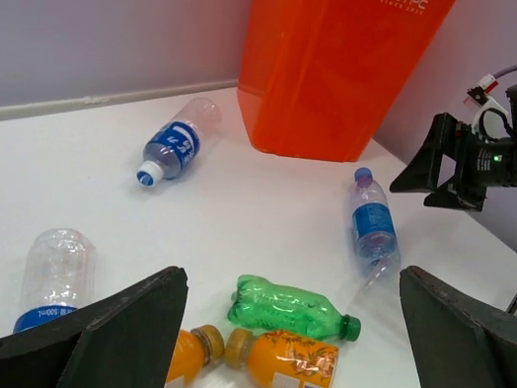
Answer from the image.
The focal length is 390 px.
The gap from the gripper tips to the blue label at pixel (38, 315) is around 0.298 metres.
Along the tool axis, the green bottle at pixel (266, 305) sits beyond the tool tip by 0.126 metres.
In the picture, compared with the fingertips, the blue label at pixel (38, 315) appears lower.
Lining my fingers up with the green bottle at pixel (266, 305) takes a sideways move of 0.040 metres to the left.
